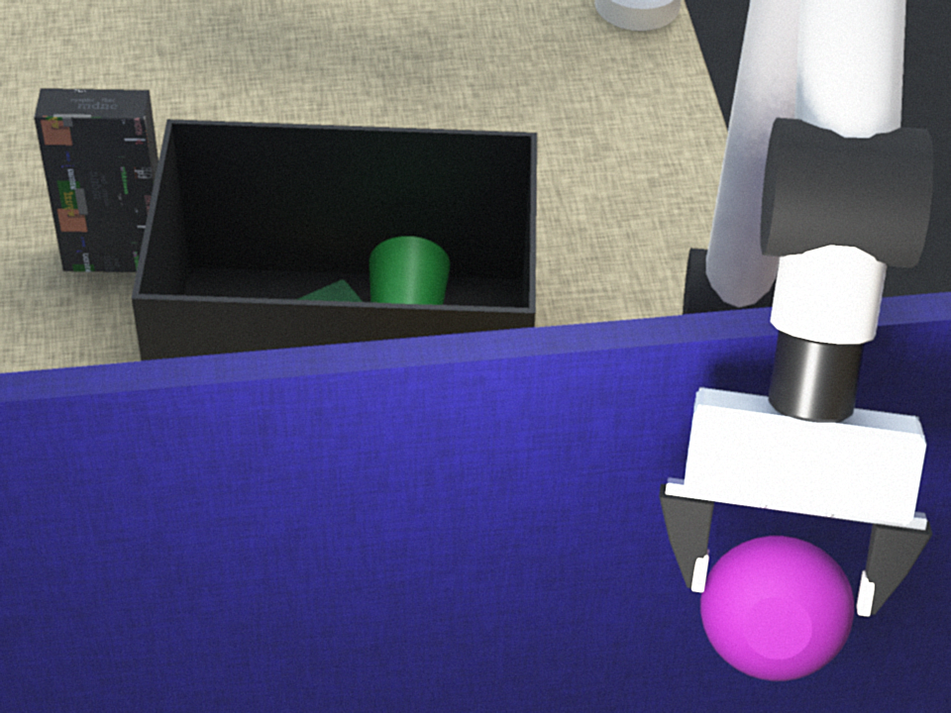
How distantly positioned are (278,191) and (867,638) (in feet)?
2.09

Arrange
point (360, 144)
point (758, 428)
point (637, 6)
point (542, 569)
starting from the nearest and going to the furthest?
point (758, 428) → point (542, 569) → point (360, 144) → point (637, 6)

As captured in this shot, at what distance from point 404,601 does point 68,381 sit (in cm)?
27.5

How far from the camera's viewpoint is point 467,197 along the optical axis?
1.64 metres

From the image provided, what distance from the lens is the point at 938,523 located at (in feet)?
3.96

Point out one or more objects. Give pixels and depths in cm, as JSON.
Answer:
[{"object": "bowl", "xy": [777, 608], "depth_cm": 102.7}]

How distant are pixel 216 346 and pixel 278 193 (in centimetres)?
19.9

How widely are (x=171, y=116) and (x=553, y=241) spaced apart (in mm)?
388

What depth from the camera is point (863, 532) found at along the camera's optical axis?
1.20m

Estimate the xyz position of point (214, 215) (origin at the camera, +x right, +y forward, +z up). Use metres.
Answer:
(-0.221, 1.667, 0.119)

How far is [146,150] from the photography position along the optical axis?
1.60 metres

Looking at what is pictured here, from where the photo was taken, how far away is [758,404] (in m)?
1.01

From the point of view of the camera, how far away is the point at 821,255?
37.88 inches

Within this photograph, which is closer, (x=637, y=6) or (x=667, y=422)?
(x=667, y=422)

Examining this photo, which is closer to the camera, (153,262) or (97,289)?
(153,262)

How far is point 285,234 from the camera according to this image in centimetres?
168.1

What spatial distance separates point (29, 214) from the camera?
1758mm

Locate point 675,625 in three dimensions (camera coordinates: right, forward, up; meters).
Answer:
(0.127, 1.250, -0.171)
